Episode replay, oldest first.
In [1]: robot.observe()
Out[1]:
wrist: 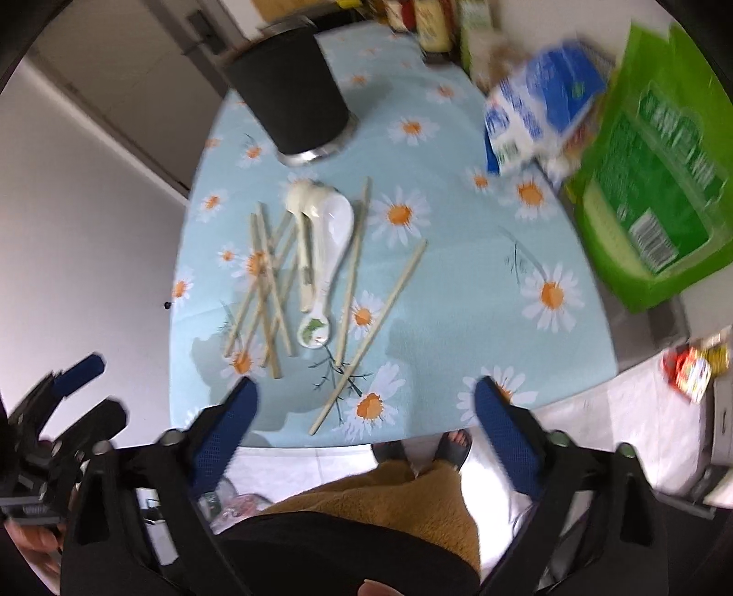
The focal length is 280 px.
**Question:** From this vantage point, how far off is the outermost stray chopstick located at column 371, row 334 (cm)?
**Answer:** 23.3 centimeters

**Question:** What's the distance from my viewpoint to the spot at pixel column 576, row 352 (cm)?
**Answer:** 18.1 centimeters

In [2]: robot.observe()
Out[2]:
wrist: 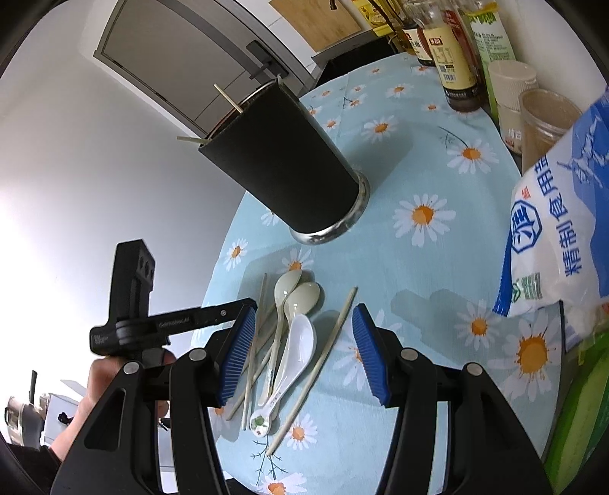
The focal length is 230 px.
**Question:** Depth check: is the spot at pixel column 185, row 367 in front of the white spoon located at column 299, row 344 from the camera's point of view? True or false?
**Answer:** true

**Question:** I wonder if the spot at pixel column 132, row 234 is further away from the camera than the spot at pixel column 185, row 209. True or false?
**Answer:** false

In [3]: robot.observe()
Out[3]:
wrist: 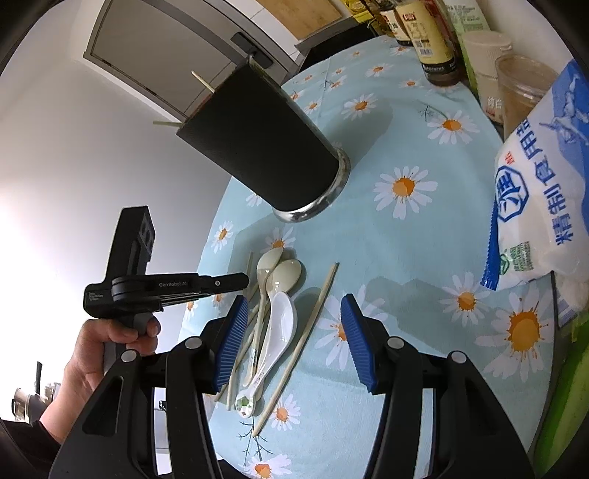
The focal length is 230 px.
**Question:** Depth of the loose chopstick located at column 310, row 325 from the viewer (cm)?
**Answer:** 18.9 centimeters

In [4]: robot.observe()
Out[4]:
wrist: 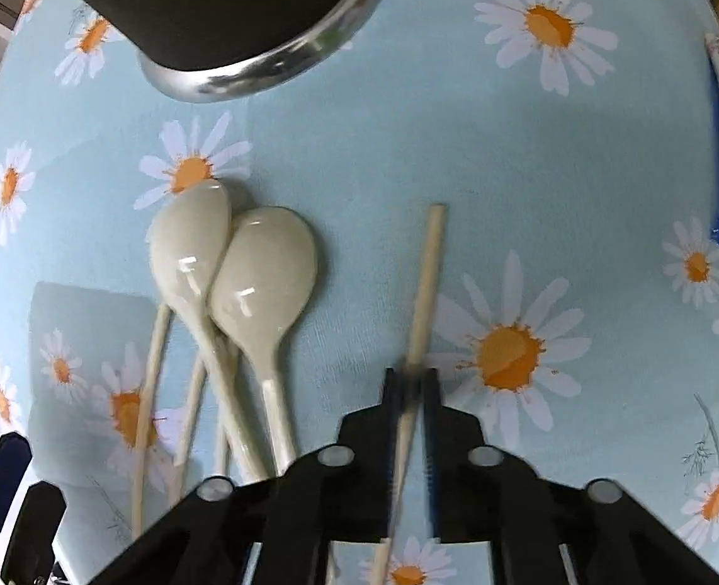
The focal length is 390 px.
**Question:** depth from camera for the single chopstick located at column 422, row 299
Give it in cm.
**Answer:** 12.7 centimeters

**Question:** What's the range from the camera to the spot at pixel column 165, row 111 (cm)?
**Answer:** 13.6 centimeters

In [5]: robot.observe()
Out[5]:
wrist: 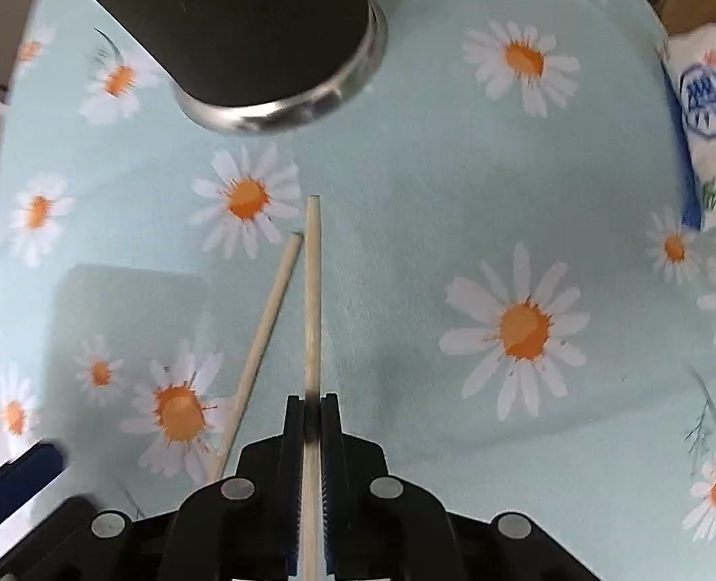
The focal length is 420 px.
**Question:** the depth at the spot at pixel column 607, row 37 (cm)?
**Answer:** 17.1 centimeters

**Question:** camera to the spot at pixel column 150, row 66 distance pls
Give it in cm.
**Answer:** 19.9 centimeters

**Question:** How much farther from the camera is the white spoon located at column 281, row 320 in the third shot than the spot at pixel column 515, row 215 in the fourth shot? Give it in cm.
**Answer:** 7.5 centimeters

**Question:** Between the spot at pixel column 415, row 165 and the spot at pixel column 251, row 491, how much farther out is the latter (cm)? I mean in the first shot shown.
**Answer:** 82.2 centimeters

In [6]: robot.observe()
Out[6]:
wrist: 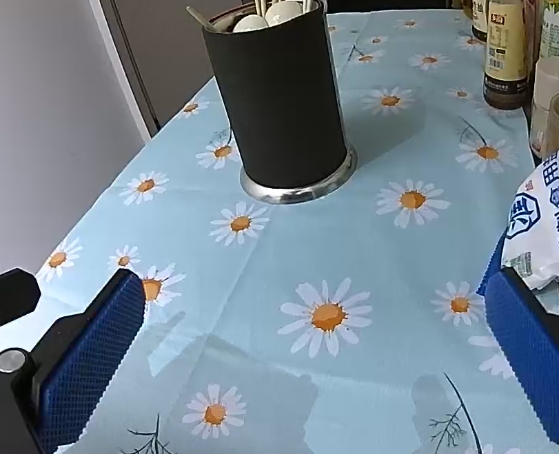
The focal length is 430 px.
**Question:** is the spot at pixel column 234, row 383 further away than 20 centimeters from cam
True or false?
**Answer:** true

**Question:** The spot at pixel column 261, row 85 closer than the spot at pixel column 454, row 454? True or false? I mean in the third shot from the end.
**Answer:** false

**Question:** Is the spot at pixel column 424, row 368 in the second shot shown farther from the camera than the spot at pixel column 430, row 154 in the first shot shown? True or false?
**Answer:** false

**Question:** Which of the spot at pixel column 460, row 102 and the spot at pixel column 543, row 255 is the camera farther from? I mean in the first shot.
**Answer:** the spot at pixel column 460, row 102

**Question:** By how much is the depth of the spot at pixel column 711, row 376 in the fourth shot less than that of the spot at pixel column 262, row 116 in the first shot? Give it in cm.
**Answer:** 13.6 centimeters

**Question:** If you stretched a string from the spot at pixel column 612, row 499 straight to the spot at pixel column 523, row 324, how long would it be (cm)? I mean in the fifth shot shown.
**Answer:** 9.7 centimeters

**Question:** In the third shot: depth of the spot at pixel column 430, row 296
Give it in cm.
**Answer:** 13.6 centimeters

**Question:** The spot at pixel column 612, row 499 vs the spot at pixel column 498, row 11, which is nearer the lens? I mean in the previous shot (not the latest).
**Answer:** the spot at pixel column 612, row 499

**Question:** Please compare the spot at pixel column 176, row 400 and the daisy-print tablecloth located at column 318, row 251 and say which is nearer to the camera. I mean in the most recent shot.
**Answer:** the spot at pixel column 176, row 400

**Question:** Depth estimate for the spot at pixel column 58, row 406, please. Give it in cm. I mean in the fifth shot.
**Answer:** 18.1 centimeters

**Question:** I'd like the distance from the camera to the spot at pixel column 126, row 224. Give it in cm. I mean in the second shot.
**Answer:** 108.4 centimeters

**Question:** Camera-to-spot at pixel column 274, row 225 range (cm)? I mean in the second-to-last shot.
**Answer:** 17.8 centimeters

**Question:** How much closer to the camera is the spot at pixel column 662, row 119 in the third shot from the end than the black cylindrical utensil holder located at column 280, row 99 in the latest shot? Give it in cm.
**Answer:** 21.9 centimeters

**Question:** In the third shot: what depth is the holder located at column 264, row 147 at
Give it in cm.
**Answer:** 18.8 centimeters

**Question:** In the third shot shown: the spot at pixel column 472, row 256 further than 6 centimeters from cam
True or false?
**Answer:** true

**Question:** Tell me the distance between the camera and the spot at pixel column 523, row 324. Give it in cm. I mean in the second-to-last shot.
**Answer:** 16.2 centimeters

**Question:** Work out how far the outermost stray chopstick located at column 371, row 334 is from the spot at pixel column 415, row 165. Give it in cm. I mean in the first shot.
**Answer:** 18.3 centimeters

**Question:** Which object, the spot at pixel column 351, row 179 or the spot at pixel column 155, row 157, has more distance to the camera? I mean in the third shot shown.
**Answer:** the spot at pixel column 155, row 157

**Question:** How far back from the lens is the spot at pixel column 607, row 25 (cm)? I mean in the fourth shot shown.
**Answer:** 11.1 centimeters

